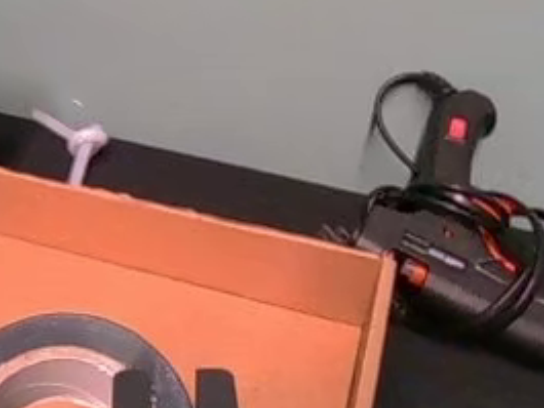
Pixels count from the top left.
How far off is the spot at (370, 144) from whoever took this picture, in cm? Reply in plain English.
The distance from the camera to the spot at (370, 144) is 43.4 centimetres.
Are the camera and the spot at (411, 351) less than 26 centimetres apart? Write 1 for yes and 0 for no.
0
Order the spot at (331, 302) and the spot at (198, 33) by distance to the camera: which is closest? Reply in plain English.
Between the spot at (331, 302) and the spot at (198, 33), the one that comes first in depth is the spot at (331, 302).
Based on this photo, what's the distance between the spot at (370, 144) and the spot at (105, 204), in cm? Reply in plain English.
The spot at (105, 204) lies at a distance from the spot at (370, 144) of about 14.8 centimetres.
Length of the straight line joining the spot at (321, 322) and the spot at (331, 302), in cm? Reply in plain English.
The distance separating the spot at (321, 322) and the spot at (331, 302) is roughly 1.1 centimetres.
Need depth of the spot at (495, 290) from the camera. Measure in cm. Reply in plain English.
In camera coordinates, the spot at (495, 290) has a depth of 34.4 centimetres.
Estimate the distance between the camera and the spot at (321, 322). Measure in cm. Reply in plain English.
The z-distance from the camera to the spot at (321, 322) is 36.1 centimetres.
